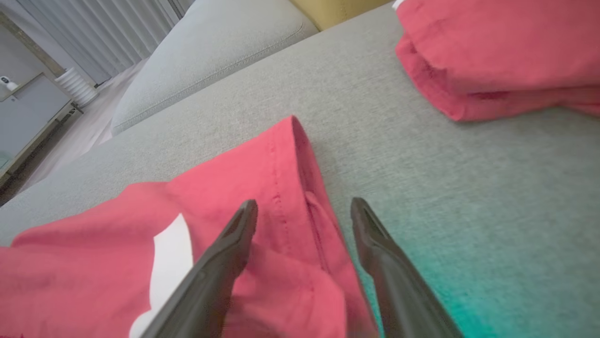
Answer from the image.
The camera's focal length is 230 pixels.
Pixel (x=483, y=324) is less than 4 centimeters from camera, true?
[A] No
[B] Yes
A
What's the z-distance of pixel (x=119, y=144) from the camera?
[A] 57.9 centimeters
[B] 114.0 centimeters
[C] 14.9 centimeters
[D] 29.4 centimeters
D
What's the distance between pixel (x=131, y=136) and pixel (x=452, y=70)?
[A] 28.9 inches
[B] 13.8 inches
B
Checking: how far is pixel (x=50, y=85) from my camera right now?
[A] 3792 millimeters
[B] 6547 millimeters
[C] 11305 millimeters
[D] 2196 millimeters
D
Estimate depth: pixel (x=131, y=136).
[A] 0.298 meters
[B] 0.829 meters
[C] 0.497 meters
A
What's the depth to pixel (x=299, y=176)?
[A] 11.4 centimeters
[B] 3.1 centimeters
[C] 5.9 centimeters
A
